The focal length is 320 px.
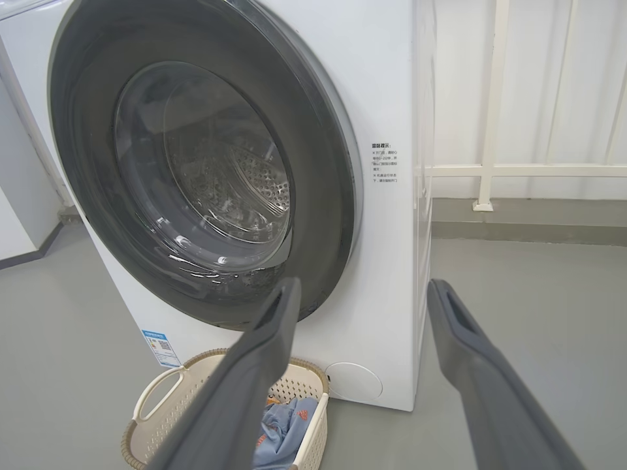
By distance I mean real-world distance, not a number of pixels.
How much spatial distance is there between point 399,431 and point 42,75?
78.0 centimetres

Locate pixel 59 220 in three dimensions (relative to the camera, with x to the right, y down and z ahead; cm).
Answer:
(-117.4, -6.8, 159.4)

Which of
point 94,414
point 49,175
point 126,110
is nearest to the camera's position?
point 126,110

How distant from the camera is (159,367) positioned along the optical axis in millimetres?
778

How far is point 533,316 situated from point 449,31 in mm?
852

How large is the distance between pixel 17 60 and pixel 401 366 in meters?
0.722

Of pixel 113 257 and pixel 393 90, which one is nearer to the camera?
pixel 393 90

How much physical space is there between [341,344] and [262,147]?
326 mm

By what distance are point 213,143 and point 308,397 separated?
1.357ft

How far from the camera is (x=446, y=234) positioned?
1101 millimetres

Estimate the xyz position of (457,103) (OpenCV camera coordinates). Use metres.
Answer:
(0.467, -0.431, 0.998)

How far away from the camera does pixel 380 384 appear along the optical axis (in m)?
0.530

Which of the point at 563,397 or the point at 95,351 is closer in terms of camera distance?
the point at 563,397

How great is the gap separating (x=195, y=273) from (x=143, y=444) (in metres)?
0.263

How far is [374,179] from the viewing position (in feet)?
1.214

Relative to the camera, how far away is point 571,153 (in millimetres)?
935

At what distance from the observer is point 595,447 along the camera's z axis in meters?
0.447

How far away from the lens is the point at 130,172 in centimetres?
52.1

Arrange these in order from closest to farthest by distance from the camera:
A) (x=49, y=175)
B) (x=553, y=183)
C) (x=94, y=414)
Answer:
1. (x=94, y=414)
2. (x=553, y=183)
3. (x=49, y=175)

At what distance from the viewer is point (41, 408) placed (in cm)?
71.8

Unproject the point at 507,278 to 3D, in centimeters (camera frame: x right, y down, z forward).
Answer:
(56.3, 12.8, 87.9)

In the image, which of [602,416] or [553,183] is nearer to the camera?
[602,416]

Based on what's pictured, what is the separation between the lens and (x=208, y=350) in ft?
2.169
